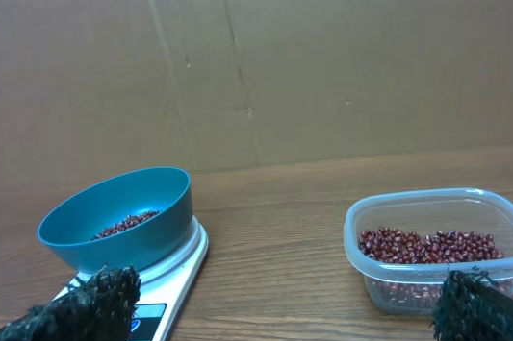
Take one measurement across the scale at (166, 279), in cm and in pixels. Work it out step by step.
True span ≈ 5.7 cm
Edge pixels: (140, 272), (186, 293)
Apparent span = √((186 − 140)² + (293 − 272)²) = 51 px
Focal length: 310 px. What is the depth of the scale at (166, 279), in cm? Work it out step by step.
Depth = focal length × true span / apparent span = 310 × 5.7 / 51 = 34.6 cm
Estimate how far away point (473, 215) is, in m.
0.324
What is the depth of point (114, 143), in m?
0.685
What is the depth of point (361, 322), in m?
0.290
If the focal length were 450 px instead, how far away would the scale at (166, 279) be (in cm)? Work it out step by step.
Depth = focal length × true span / apparent span = 450 × 5.7 / 51 = 50.3 cm
